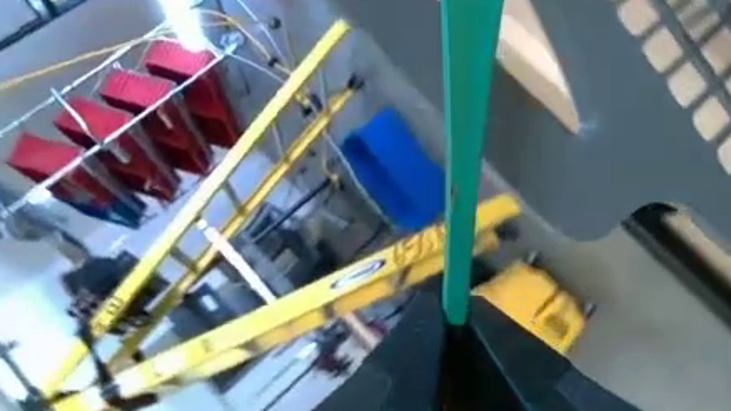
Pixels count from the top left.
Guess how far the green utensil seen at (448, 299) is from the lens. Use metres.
About 0.095 m.
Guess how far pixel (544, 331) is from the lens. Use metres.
About 2.159 m.
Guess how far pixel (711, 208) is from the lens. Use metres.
About 0.144 m.
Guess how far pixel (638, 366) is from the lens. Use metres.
About 2.321 m.
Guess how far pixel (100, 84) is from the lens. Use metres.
About 3.688 m.
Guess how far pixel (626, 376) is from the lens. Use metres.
About 2.484 m.
